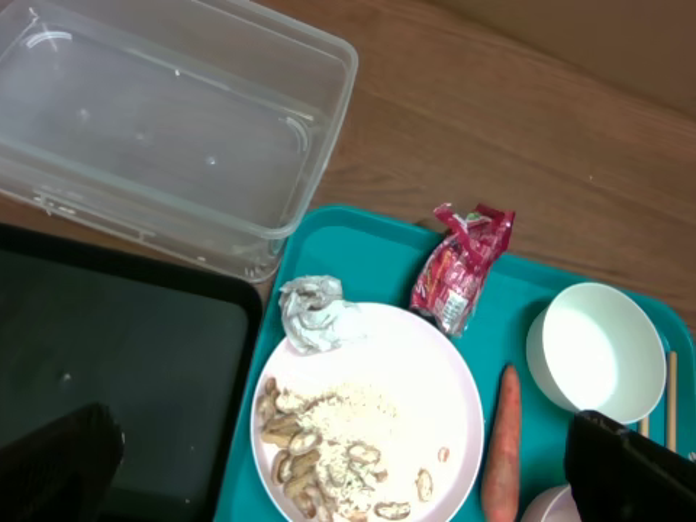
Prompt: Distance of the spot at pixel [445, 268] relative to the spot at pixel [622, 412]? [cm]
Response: 19.1

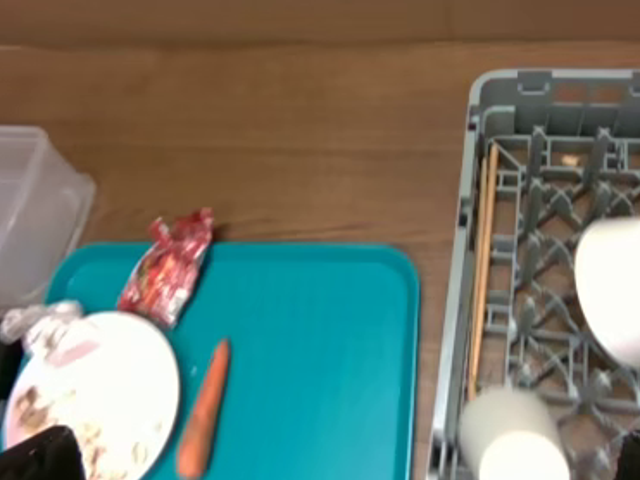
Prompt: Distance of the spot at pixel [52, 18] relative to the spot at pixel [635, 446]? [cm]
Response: 90.5

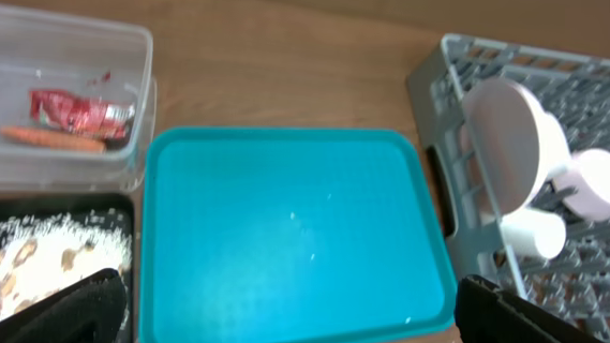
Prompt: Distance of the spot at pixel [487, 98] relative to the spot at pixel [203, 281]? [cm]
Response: 44.8

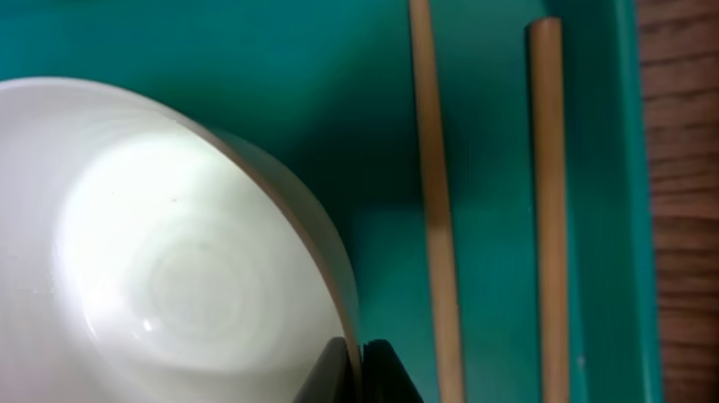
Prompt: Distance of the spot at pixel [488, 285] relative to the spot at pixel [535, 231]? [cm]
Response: 2.1

